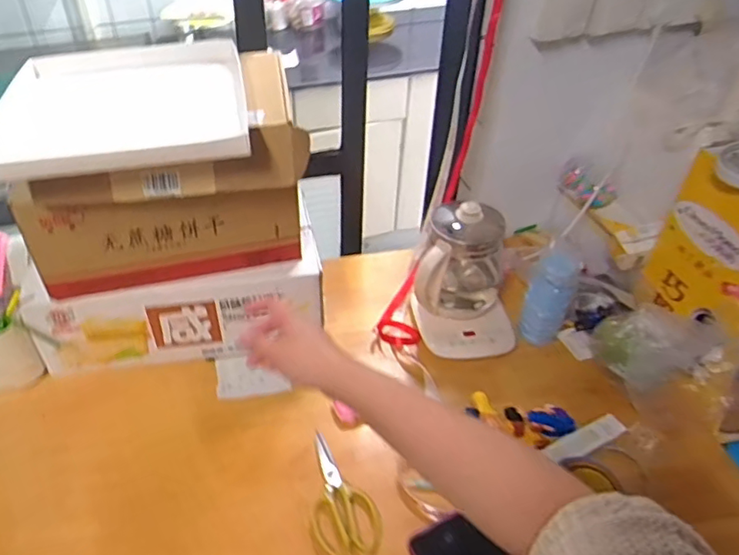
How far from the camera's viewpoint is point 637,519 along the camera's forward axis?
0.381 meters

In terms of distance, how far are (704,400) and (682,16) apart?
2.158 ft

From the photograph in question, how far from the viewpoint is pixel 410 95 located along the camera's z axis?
1.937 metres

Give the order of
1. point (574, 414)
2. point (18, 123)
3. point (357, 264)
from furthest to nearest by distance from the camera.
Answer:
point (357, 264)
point (574, 414)
point (18, 123)

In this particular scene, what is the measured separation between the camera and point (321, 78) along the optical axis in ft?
7.208

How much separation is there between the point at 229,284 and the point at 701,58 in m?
0.925

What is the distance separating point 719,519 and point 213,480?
0.710 m

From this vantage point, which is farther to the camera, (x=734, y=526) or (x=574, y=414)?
(x=574, y=414)

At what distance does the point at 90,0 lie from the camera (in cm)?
191.0

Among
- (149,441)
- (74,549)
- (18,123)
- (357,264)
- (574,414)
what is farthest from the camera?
(357,264)

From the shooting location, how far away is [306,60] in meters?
2.203

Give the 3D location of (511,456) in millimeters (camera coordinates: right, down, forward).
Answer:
(105, 136, 458)

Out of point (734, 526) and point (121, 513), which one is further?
point (734, 526)

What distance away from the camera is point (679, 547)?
14.46 inches

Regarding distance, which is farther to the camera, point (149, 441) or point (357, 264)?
point (357, 264)

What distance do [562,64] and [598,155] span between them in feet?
0.644

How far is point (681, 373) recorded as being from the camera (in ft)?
3.191

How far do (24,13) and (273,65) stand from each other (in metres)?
1.605

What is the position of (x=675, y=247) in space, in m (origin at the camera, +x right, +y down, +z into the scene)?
(0.484, -0.051, 0.986)

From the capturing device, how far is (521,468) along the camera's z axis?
45.5 centimetres

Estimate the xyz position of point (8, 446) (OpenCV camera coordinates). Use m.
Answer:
(-0.576, 0.270, 0.833)

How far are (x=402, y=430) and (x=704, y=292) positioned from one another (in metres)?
0.685

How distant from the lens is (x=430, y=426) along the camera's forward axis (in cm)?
47.5
